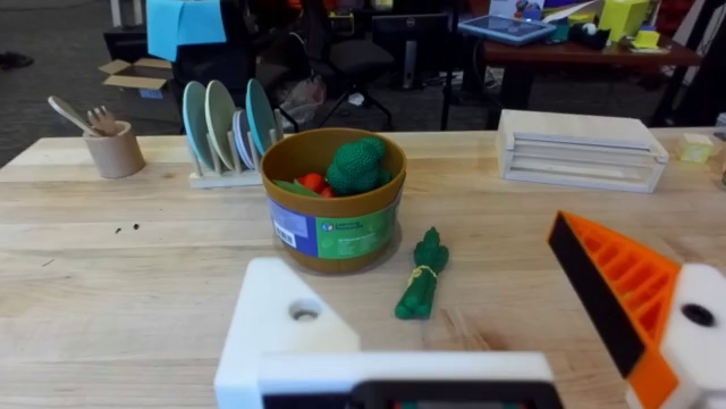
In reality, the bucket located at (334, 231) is 12 centimeters wide.
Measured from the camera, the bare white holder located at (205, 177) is 53 centimeters away.
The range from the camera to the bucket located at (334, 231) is 36 centimeters.
